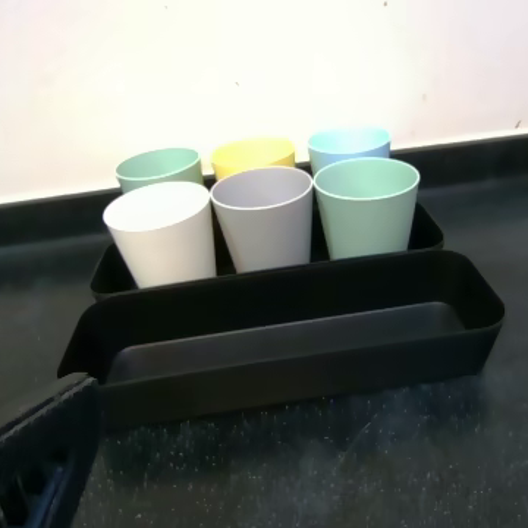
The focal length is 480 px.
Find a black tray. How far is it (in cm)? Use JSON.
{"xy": [251, 339], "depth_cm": 34.2}
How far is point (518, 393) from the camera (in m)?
0.280
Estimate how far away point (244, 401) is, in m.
0.276
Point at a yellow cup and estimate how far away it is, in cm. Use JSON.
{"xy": [239, 156], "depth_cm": 45.0}
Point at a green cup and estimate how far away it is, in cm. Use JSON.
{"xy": [365, 185], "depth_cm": 38.3}
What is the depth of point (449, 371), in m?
0.287
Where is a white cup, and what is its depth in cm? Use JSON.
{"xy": [163, 204], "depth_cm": 37.6}
